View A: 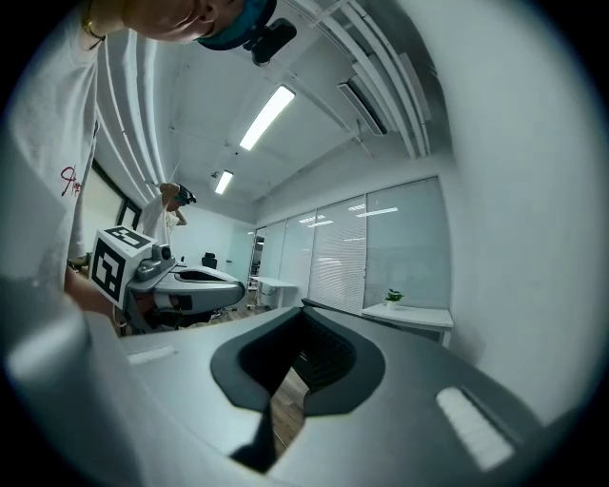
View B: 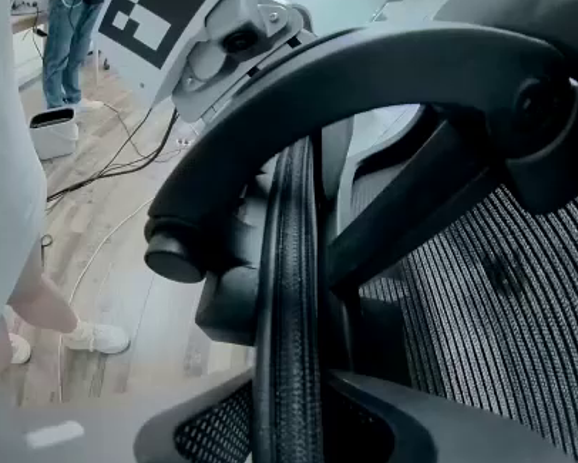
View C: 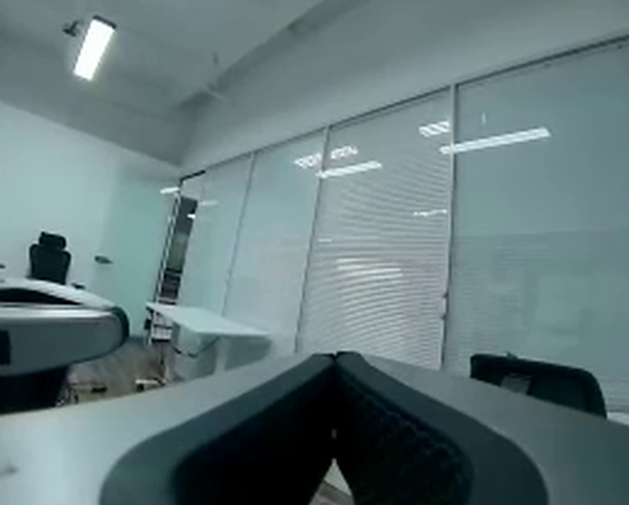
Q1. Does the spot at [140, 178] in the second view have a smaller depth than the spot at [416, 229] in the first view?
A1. yes

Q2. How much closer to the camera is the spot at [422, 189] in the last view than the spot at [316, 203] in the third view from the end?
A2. 1.08 meters

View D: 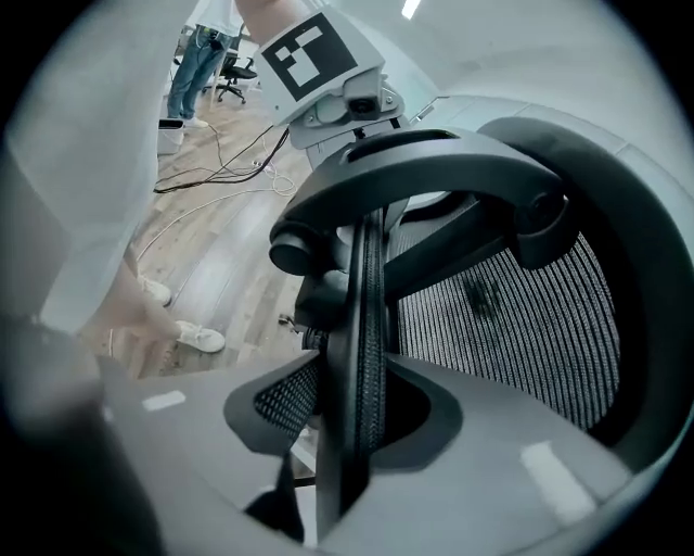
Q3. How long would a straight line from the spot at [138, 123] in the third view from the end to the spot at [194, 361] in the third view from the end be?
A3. 1.84 meters

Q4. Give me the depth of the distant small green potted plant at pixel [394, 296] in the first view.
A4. 1.47 meters

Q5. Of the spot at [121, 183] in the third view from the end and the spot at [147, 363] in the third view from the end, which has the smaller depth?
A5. the spot at [147, 363] in the third view from the end

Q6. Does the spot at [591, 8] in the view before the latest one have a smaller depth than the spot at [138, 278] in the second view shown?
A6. no

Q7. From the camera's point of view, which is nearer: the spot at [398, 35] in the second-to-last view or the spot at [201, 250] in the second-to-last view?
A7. the spot at [398, 35] in the second-to-last view

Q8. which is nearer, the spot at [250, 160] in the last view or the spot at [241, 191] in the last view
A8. the spot at [241, 191] in the last view

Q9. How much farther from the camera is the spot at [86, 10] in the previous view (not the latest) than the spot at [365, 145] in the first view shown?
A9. 0.64 meters

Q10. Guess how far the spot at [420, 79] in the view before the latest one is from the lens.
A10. 2.29 meters

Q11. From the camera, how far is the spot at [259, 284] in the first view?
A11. 4.04 meters

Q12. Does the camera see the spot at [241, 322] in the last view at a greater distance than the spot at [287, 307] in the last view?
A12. no

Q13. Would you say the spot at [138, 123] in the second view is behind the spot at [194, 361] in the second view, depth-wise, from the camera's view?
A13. yes

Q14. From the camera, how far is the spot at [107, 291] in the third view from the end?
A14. 0.82 meters

